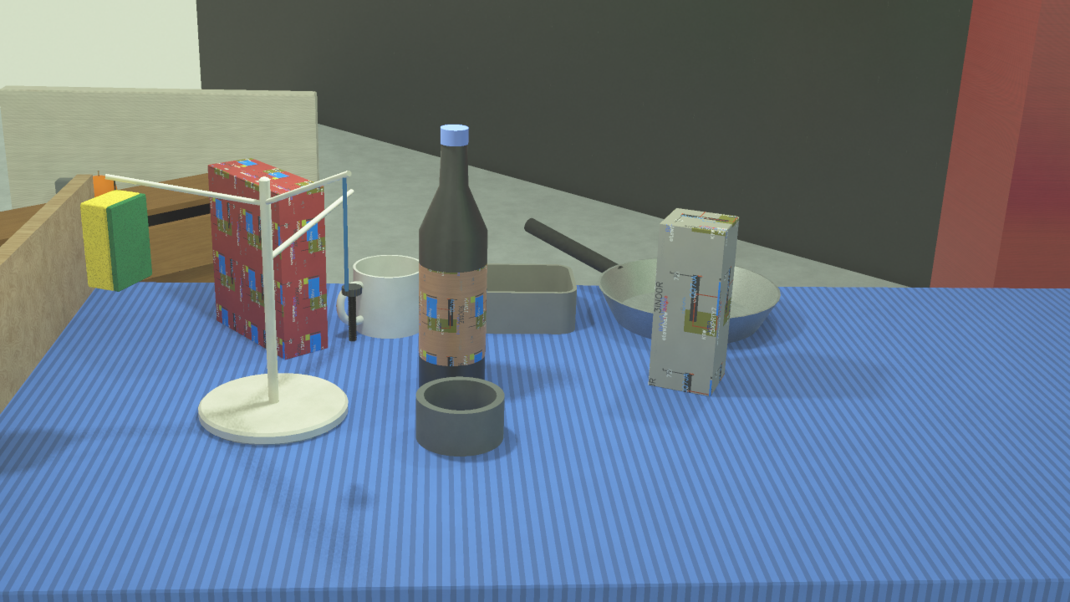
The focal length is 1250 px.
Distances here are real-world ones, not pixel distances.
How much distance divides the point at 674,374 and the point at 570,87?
326.4 centimetres

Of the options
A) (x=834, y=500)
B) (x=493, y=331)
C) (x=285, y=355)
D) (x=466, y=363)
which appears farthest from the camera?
(x=493, y=331)

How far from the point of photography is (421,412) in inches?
50.57

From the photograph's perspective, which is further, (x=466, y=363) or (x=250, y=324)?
(x=250, y=324)

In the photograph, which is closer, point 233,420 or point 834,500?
point 834,500

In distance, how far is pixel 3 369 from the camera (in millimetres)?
1345

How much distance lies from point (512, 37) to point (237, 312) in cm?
334.2

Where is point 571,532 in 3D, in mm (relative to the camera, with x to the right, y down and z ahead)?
(33, 211, 1148)

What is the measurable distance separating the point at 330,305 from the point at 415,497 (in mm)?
532

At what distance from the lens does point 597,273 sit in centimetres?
385.5

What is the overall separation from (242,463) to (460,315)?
285 millimetres

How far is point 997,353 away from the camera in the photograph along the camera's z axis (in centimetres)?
159.2

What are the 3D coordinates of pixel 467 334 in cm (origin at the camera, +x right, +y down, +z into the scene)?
(-7.4, 3.7, 138.8)

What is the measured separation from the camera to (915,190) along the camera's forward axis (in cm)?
374.6

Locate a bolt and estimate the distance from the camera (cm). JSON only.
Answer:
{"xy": [351, 295], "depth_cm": 118.6}

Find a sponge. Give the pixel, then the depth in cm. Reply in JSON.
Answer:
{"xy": [116, 240], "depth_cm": 120.6}

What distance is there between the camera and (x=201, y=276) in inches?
98.08

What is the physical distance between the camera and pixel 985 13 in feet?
6.915

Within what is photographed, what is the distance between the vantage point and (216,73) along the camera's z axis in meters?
6.153
